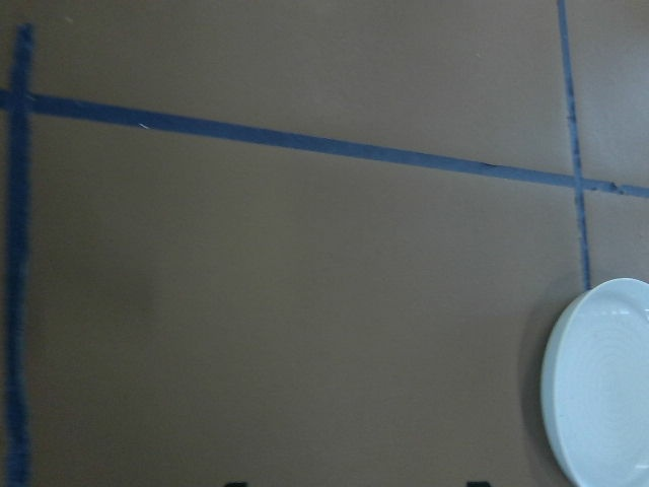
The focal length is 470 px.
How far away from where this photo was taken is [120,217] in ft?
0.820

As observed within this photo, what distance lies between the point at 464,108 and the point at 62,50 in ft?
0.879

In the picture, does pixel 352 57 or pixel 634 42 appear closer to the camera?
pixel 352 57

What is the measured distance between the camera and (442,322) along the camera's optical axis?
1.071 feet

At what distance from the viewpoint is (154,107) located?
0.265 meters

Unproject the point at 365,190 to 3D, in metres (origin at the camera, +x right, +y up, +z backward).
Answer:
(0.027, 0.037, -0.314)

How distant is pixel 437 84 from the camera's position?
349mm

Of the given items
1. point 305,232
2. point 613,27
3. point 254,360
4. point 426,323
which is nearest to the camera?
point 254,360

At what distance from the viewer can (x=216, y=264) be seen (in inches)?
10.59

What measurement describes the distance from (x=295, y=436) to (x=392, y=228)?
14.5cm

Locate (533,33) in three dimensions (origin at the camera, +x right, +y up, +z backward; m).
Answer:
(0.177, 0.180, -0.398)

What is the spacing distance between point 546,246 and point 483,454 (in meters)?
0.166

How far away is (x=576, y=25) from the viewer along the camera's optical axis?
1.384 feet

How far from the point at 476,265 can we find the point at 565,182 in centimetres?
12.2

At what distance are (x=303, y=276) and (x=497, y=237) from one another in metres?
0.159

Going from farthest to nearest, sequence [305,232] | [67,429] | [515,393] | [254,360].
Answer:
1. [515,393]
2. [305,232]
3. [254,360]
4. [67,429]

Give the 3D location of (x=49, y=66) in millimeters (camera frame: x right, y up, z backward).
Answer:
(-144, 94, -245)

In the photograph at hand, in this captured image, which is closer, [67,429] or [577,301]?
[67,429]

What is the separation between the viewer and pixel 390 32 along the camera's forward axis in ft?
1.107

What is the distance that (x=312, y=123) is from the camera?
0.998 feet

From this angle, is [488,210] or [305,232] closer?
[305,232]

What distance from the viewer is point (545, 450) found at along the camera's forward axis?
34.9cm

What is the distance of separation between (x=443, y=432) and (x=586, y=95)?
1.034ft
